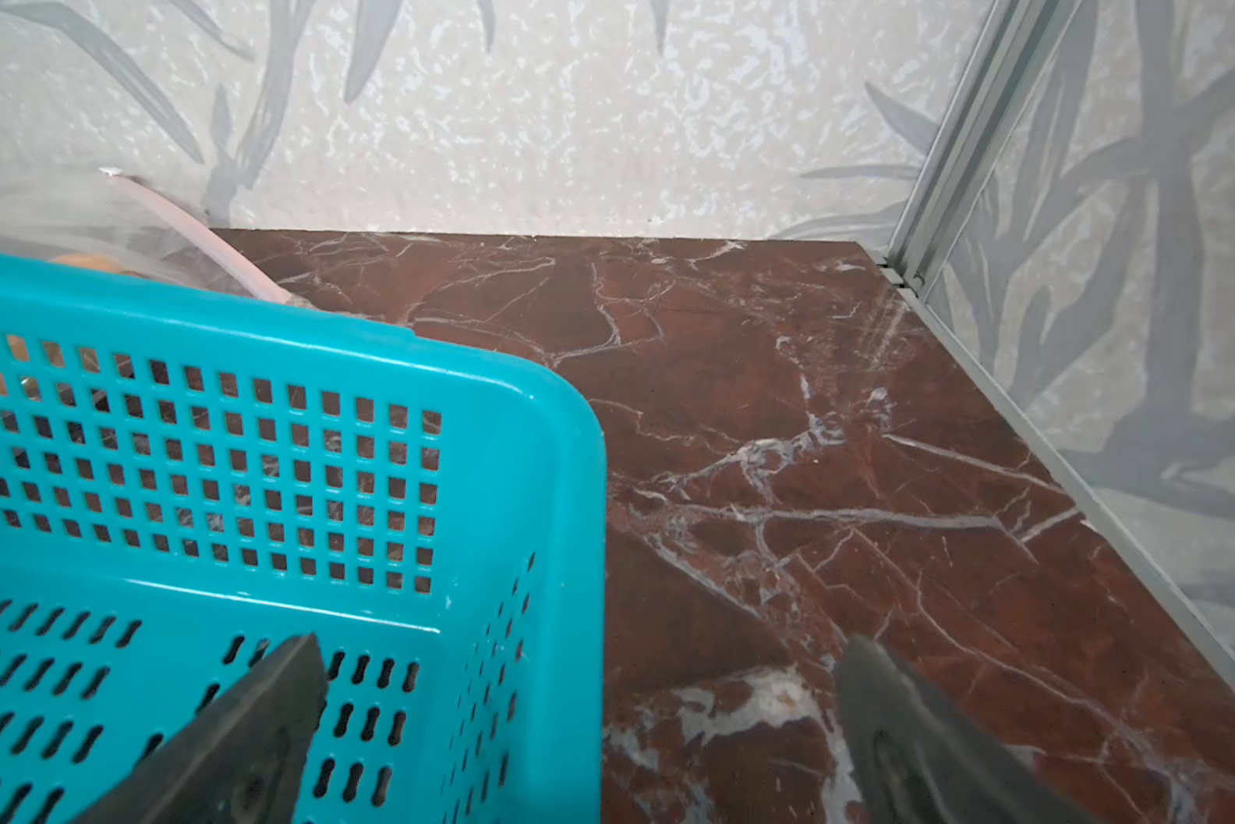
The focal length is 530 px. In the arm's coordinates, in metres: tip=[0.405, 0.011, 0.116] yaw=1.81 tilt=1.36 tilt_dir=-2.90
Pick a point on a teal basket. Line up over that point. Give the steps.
Teal basket: at (101, 545)
Where the gripper would land: (578, 675)
Offset right in the picture ≈ -0.175 m
Offset up in the picture ≈ 0.067 m
Picture right, in the arm's axes = (cos(yaw), sin(yaw)) = (cos(1.81), sin(1.81)) = (-0.237, 0.972)
Picture up, in the arm's axes = (-sin(yaw), cos(yaw)) = (-0.972, -0.237)
Move = offset right * picture right + offset up * picture up = -0.175 * (-0.237, 0.972) + 0.067 * (-0.972, -0.237) = (-0.024, -0.186) m
Target = tip + move = (0.405, 0.011) + (-0.024, -0.186) = (0.381, -0.175) m
Distance to move = sqrt((-0.024)^2 + (-0.186)^2) = 0.188 m
Lined up already (within 0.02 m)? 0.188 >= 0.02, so no
